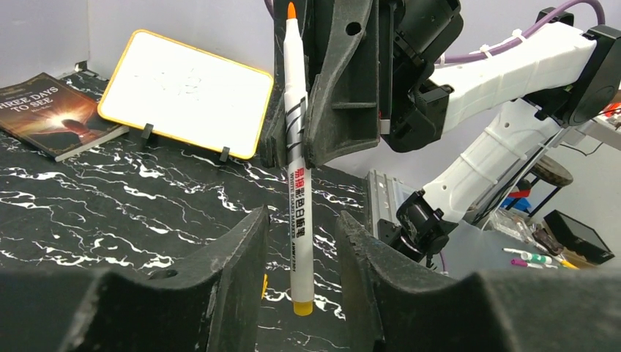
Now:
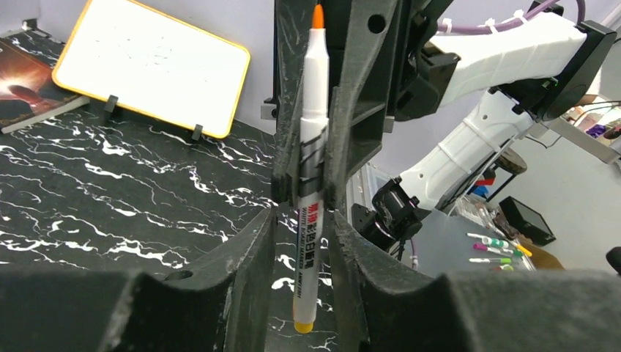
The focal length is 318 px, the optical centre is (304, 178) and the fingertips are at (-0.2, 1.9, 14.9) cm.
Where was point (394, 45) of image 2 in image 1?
[376, 52]
